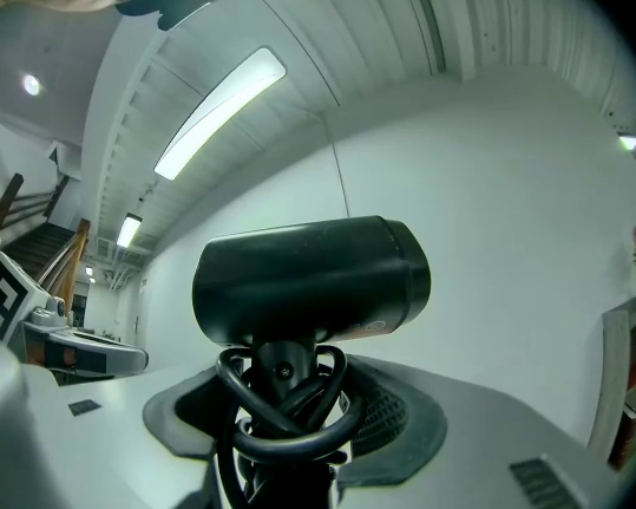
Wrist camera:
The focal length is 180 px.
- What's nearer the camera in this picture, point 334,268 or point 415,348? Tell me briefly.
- Point 334,268 is nearer.
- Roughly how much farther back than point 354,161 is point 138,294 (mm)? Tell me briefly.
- About 1346 millimetres further away.
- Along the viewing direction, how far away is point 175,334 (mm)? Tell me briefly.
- The depth is 1280 millimetres.
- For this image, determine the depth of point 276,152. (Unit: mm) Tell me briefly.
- About 1338 millimetres.
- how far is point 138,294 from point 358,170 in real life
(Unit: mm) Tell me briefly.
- It comes to 4002 millimetres.
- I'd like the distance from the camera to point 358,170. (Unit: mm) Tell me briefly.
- Approximately 912 millimetres.
